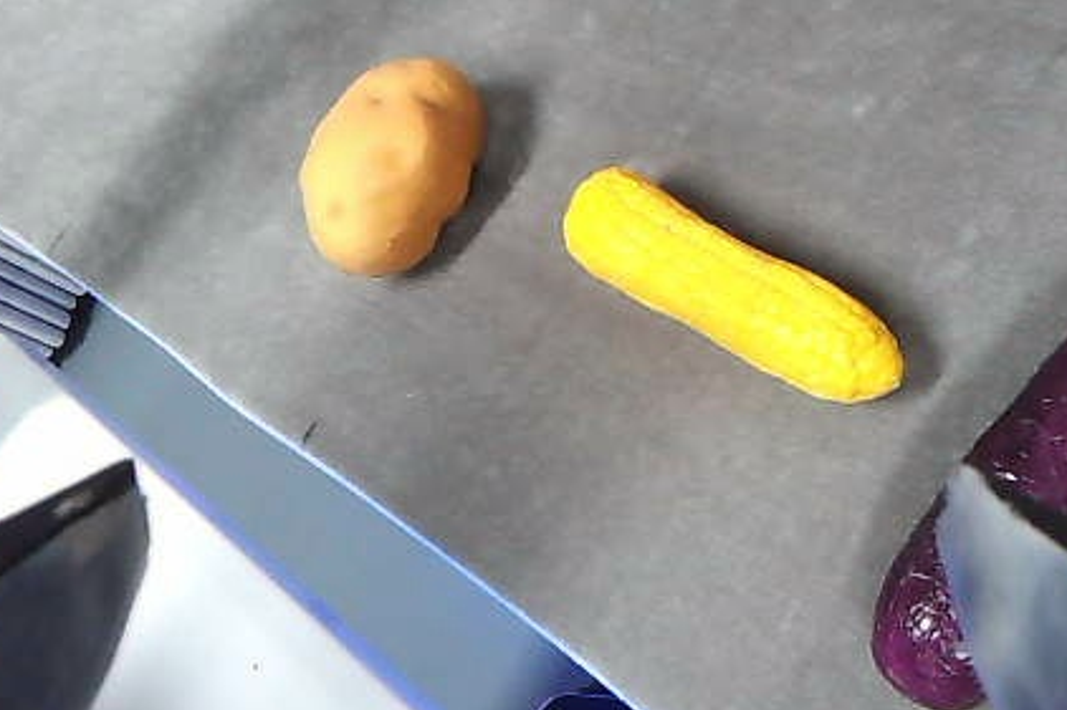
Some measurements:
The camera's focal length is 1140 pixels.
(1) teleop here, will the yellow corn cob fit between the pads at 2 centimetres open? Reply YES or NO.
Solution: NO
(2) Give the true size of the yellow corn cob along its longest axis.
Solution: ~12.6 centimetres
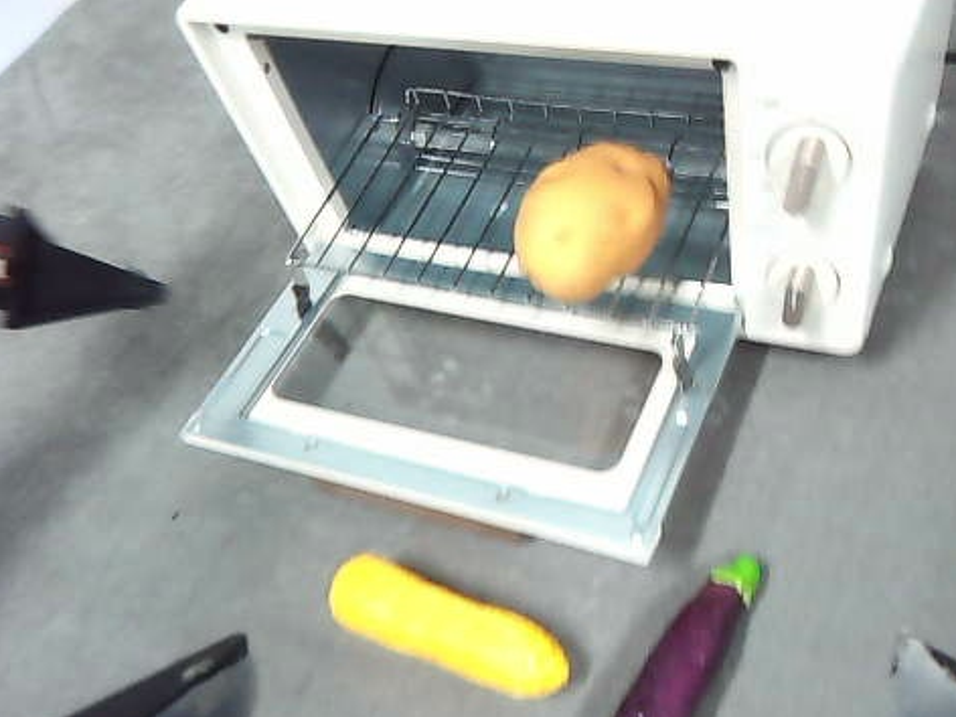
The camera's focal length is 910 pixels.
(3) teleop here, will the potato fit between the pads at 16 centimetres open? Reply YES or NO.
Solution: YES
